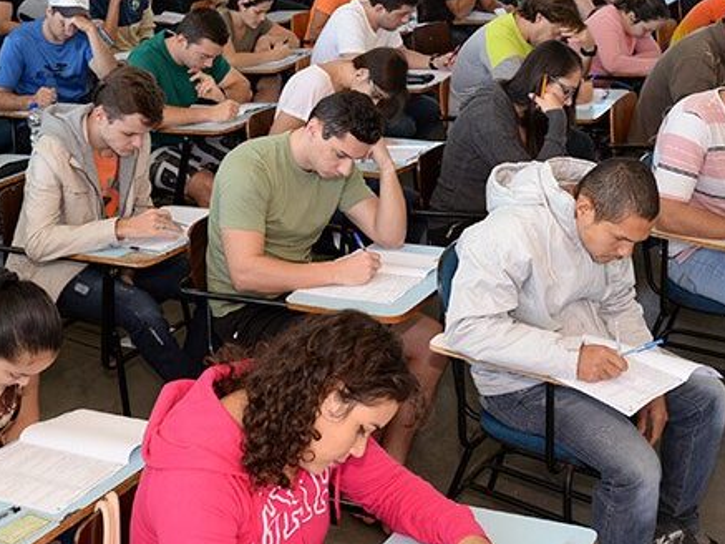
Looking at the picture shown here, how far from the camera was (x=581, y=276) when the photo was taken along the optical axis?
3.05m

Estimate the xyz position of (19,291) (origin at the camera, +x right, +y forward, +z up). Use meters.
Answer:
(-0.73, 2.41, -0.04)

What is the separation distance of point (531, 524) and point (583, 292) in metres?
0.96

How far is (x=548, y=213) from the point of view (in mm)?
3008

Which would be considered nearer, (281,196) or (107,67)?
(281,196)

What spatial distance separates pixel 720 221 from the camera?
12.4 feet

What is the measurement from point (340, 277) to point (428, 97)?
339 cm

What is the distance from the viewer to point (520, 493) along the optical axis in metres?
3.67

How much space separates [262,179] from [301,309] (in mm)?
462

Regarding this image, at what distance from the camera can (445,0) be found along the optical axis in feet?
26.6

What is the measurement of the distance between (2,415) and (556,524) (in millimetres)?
1269

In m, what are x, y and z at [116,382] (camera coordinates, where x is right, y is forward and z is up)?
(-0.93, 4.33, -0.42)

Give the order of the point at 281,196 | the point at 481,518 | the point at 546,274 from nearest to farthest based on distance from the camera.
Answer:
the point at 481,518 → the point at 546,274 → the point at 281,196

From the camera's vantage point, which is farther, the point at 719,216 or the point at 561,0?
the point at 561,0

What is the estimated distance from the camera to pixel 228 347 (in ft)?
6.71

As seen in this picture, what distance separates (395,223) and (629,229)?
1.02 m

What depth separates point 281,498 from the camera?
1.98 meters

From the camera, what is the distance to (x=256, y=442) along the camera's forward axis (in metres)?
1.85

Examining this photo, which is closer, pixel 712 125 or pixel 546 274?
pixel 546 274

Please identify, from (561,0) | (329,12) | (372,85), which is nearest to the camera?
(372,85)

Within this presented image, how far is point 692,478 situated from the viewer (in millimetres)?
3264

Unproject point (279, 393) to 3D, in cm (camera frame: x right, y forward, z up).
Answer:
(-13, 185, -19)

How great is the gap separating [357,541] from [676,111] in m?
1.84
